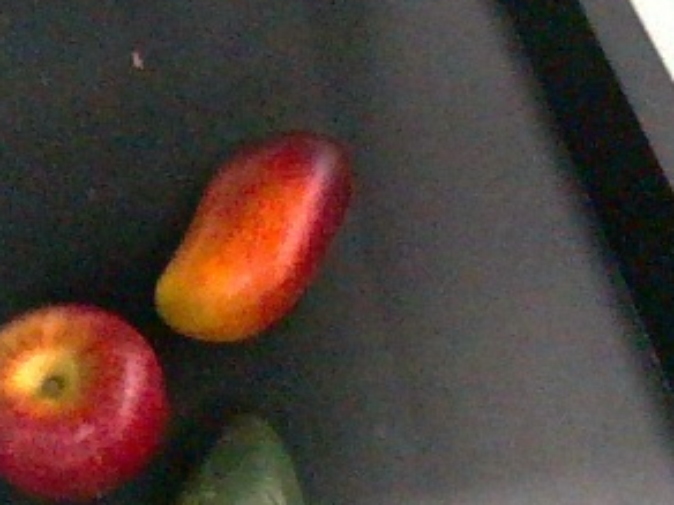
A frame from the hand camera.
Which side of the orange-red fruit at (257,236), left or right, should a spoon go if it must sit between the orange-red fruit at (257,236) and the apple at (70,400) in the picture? Left.
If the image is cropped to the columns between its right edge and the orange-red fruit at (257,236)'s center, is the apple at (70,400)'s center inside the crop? No.
